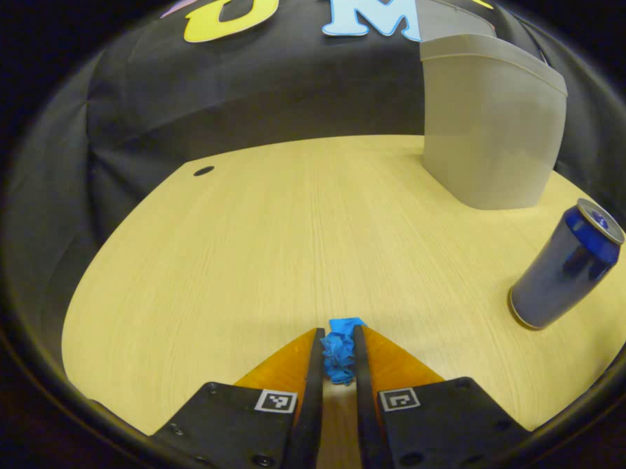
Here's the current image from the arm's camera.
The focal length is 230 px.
Q: ok so the wooden desktop located at <280, 245> and the point at <229, 142>, which one is further away from the camera in this shot
Reply in plain English.
A: Between the wooden desktop located at <280, 245> and the point at <229, 142>, the more distant from the lens is the point at <229, 142>.
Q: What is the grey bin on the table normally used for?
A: holding trash
Q: camera to the blue crumpled paper located at <338, 352> distance pls
Reply in plain English.
A: Measured from the camera, the blue crumpled paper located at <338, 352> is 112 millimetres away.
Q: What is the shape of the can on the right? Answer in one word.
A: cylinder
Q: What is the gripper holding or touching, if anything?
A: a crumpled blue scrap
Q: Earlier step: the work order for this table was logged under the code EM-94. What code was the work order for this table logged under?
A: The work order was logged under the code EM-94.
